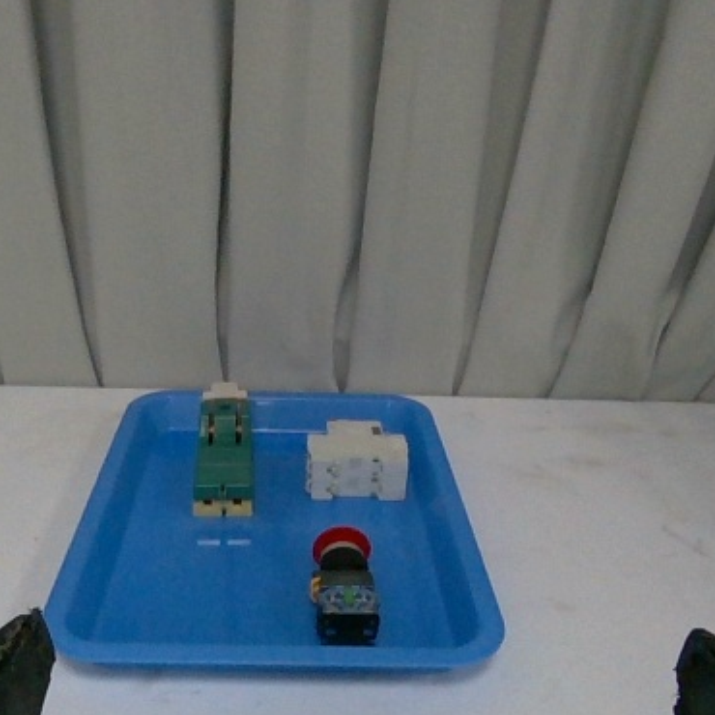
Q: Side of the blue tray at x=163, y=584 with respect to the end effector: left or right?
A: left
Q: tcp to the blue tray along the approach axis, how far
Measure in cm.
A: 32.1
